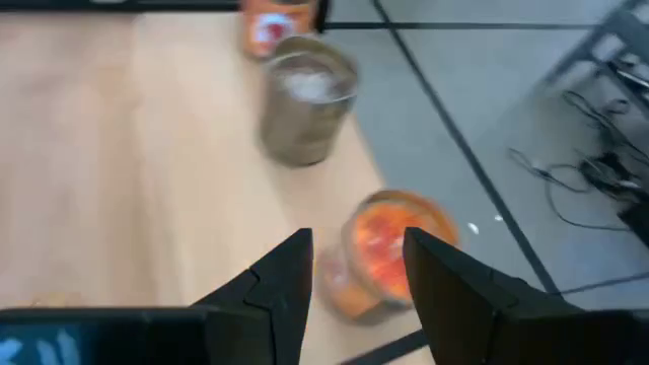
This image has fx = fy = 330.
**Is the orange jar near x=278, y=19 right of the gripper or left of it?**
The orange jar near x=278, y=19? left.

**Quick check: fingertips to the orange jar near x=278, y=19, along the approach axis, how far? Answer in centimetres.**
The orange jar near x=278, y=19: 26.1 cm.

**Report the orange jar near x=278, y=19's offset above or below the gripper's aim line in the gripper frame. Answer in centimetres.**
Shift 9.4 cm up.

